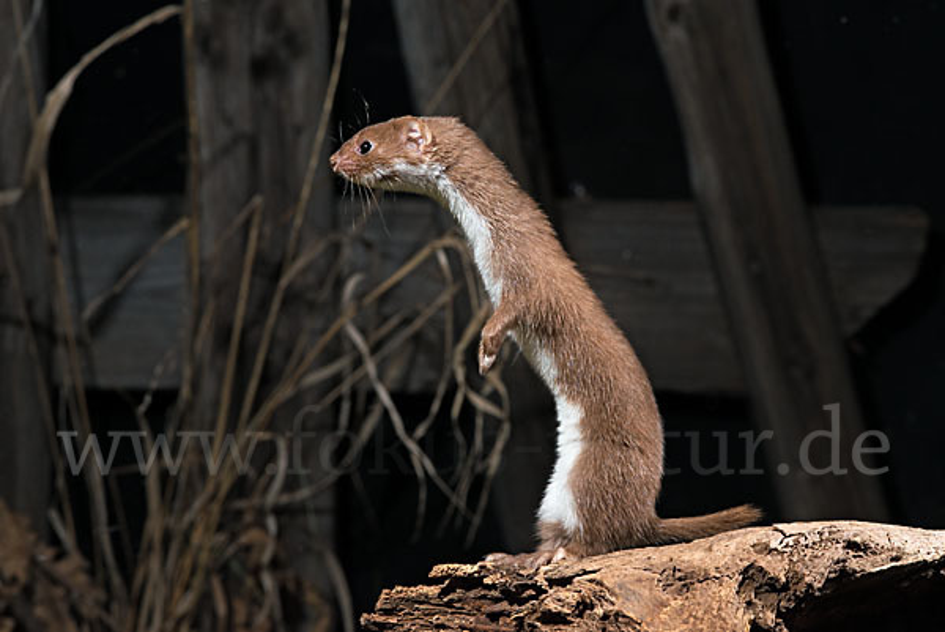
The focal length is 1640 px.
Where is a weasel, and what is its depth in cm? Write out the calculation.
Location: (545, 338)
Edges: (416, 117), (662, 542)
Size in pixels = sqrt((662 - 416)^2 + (542 - 117)^2) = 491 px
True size: about 17.5 cm
Distance = focal length * true size / size in pixels = 1640 * 17.5 / 491 = 58.5 cm
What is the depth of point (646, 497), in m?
0.591
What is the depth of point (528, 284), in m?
0.584
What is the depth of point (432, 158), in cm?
57.5
